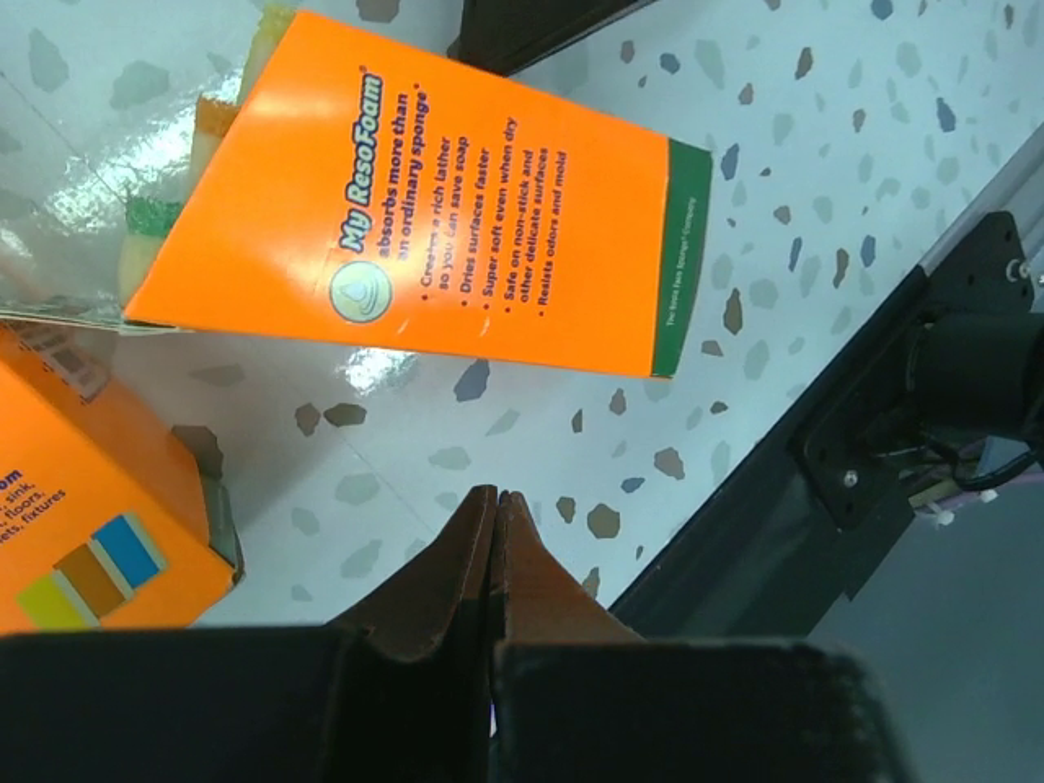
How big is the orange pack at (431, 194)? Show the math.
True size ≈ 12.5 cm
Edge pixels: (209, 164), (704, 233)
Size in pixels = √((704 − 209)² + (233 − 164)²) = 500 px
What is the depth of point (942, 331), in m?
0.320
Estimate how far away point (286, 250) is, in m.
0.135
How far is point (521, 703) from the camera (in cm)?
3.1
